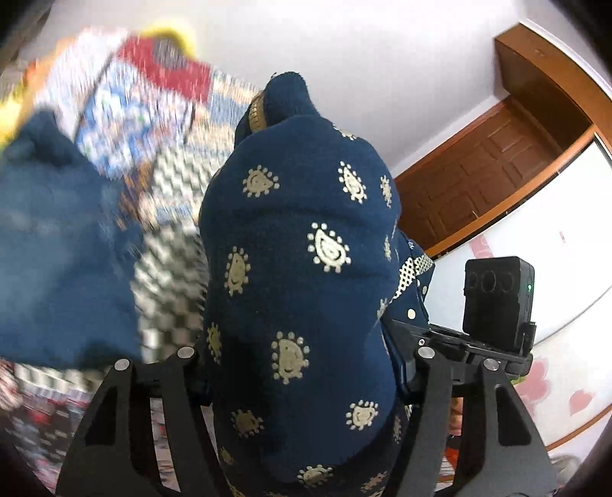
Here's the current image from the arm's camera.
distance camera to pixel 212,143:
0.3 meters
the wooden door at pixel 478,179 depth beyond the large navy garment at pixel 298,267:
1.4 meters
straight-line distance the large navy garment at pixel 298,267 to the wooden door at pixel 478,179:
2.1 meters
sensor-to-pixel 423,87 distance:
1.2 meters
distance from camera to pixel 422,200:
1.9 meters
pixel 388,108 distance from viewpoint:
1.4 meters
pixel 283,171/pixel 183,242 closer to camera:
Pixel 283,171
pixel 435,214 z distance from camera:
1.8 meters
